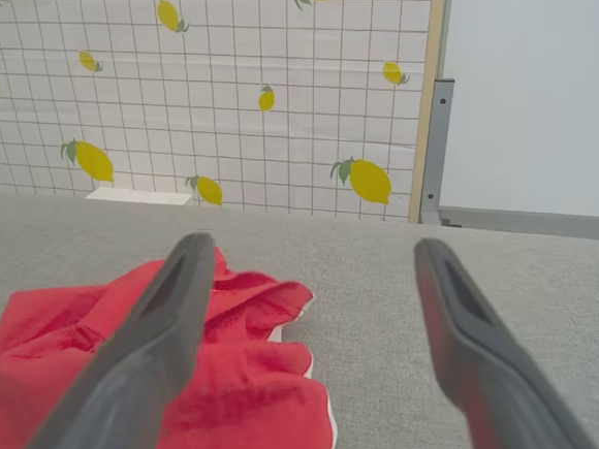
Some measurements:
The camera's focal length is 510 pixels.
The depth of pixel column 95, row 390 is 7.5 cm.
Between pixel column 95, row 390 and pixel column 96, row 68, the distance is 103.2 cm.
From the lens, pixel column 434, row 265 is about 9.7 cm away.
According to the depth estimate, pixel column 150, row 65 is 96.0 cm from the camera.
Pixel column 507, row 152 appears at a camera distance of 103.6 cm.
